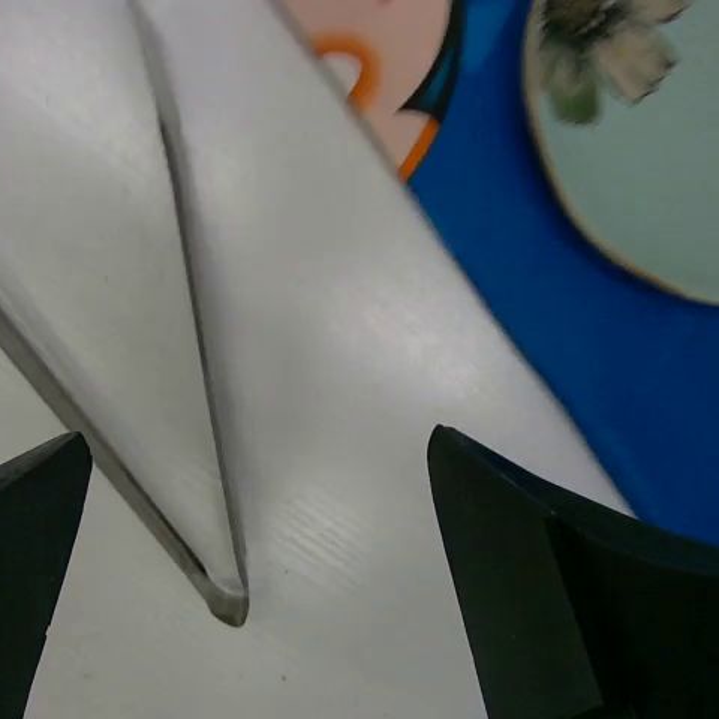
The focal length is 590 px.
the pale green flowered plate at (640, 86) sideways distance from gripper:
Right by 16.1 cm.
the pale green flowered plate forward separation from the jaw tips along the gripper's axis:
17.0 cm.
